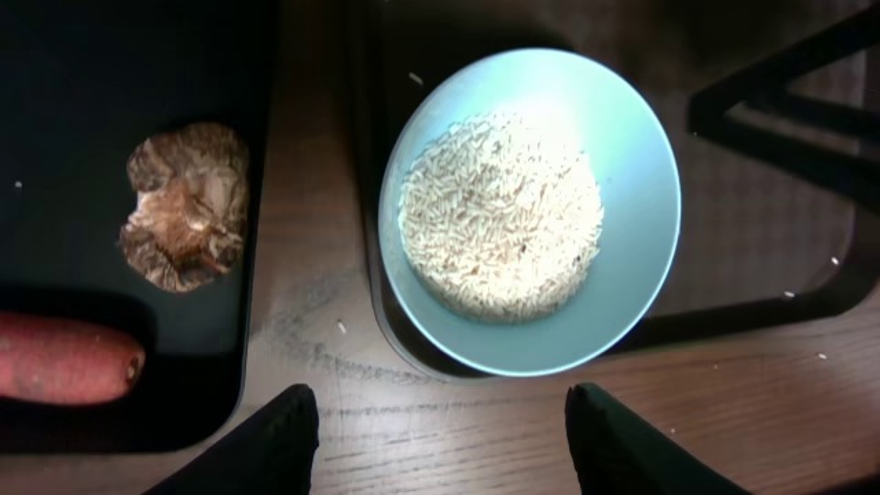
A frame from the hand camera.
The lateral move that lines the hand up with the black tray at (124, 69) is 12.0 cm to the left.
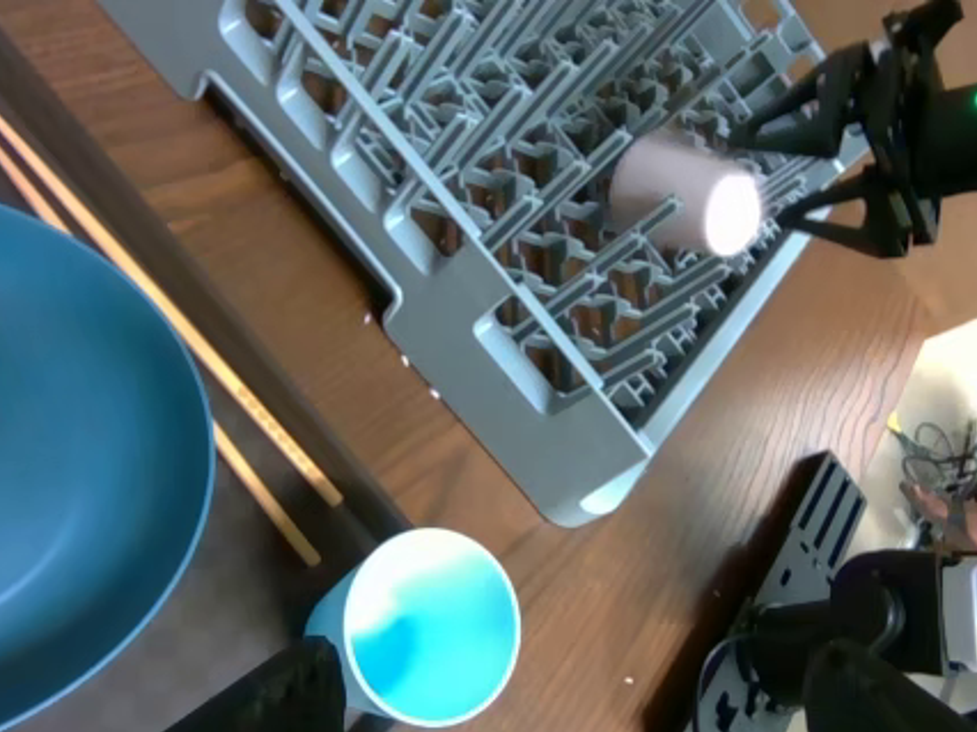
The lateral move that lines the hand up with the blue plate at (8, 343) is 23.7 cm to the left.
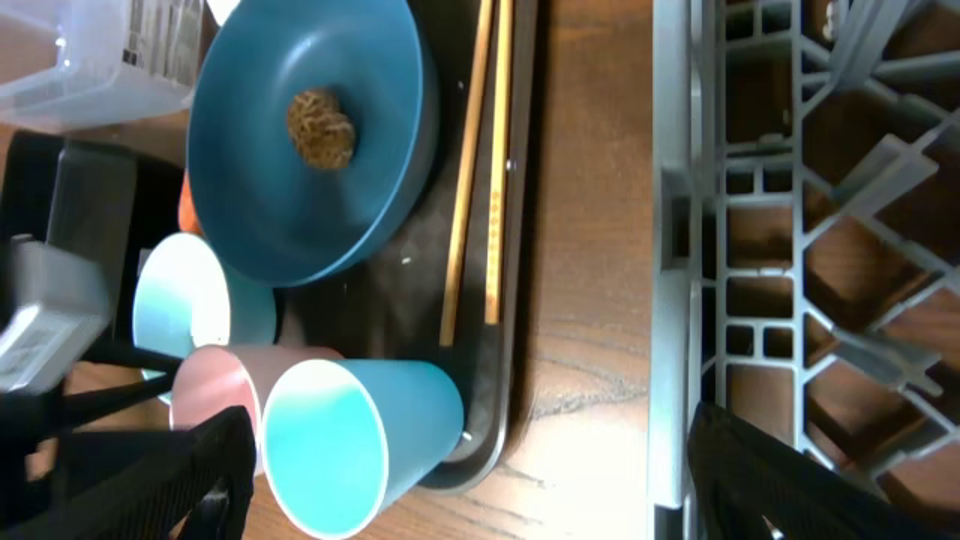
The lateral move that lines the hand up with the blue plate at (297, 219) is 12.8 cm to the left.
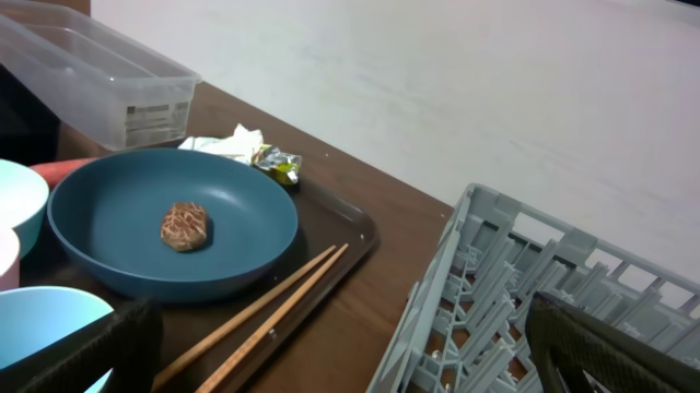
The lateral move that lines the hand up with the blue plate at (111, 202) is 22.8 cm to the left.
